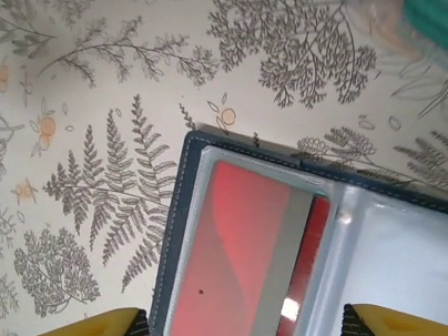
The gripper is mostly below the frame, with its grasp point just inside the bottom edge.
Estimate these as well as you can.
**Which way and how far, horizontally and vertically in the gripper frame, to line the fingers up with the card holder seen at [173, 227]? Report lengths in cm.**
3.2 cm to the left / 4.2 cm down

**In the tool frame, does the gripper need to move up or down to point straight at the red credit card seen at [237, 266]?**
down

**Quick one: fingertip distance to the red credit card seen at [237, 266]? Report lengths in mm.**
87 mm

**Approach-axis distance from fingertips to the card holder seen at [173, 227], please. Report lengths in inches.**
4.0 in

